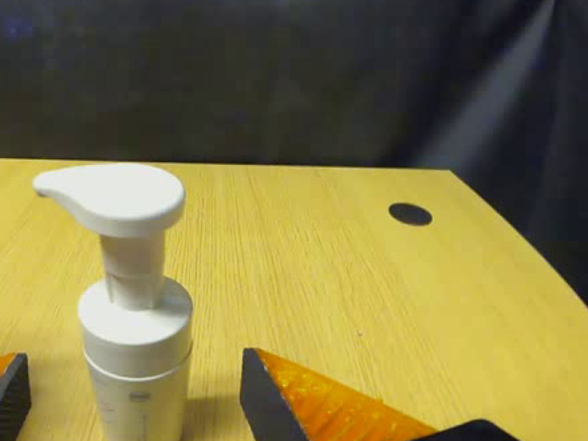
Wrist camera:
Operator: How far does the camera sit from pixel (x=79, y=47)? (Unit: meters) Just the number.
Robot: 0.447
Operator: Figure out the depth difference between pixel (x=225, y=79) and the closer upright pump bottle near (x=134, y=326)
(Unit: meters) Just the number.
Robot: 0.375
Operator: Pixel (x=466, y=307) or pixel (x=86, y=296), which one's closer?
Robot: pixel (x=86, y=296)
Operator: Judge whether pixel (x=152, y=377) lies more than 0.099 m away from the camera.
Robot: yes
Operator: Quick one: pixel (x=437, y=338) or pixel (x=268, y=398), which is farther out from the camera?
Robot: pixel (x=437, y=338)
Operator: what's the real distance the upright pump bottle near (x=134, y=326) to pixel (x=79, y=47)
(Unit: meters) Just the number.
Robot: 0.471
